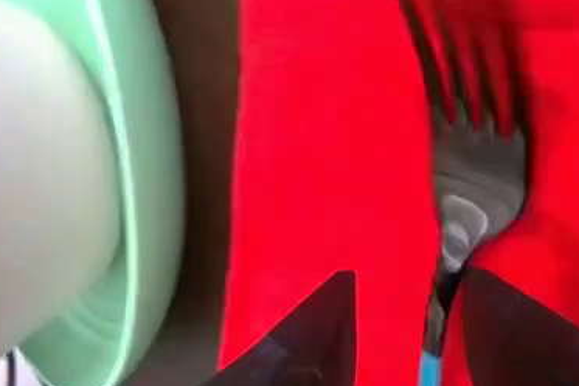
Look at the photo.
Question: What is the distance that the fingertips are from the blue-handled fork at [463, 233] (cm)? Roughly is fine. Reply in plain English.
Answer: 2 centimeters in a straight line.

